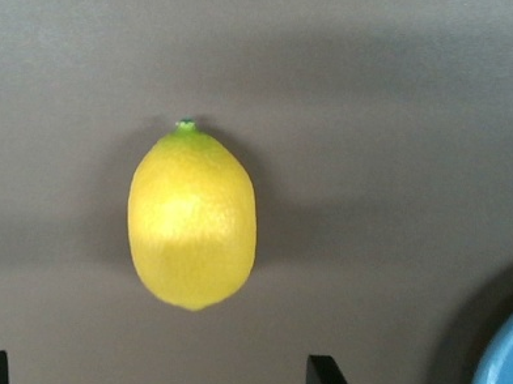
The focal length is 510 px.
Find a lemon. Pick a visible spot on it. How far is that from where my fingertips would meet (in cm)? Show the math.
Where the fingertips would meet: at (158, 379), depth ≈ 16.4 cm
Lemon: at (193, 199), depth ≈ 22.0 cm
Forward = object depth - fingertip depth = 22.0 - 16.4 = 5.6 cm
Right of the fingertips ≈ 1.2 cm
Down from the fingertips ≈ -5.8 cm
Straight-line distance = √(forward² + right² + down²) = √(5.6² + 1.2² + (-5.8)²) = 8.2 cm
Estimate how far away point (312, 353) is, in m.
0.305
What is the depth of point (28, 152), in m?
0.271
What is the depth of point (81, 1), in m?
0.250
